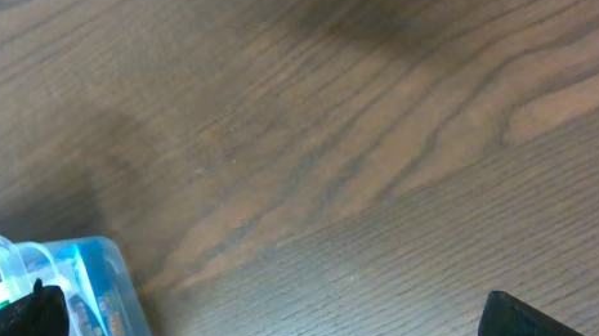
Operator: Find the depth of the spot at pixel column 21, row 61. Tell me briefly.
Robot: Measured from the camera, the spot at pixel column 21, row 61 is 296mm away.
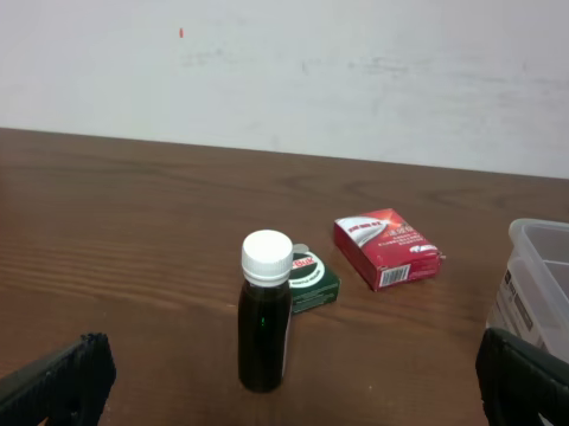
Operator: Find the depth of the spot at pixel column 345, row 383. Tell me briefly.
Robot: Measured from the camera, the spot at pixel column 345, row 383 is 272mm away.
